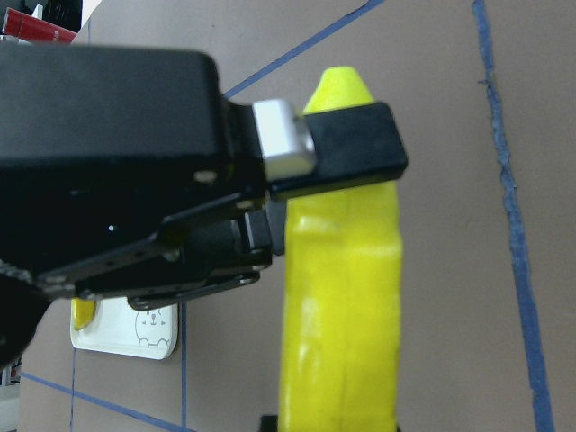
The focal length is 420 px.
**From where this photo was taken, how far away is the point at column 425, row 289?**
Around 29.9 centimeters.

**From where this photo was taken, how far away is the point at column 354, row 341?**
Around 10.6 centimeters.

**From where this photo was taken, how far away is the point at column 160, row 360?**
Around 55.6 centimeters.

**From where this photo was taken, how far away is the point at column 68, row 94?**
Around 6.5 centimeters.

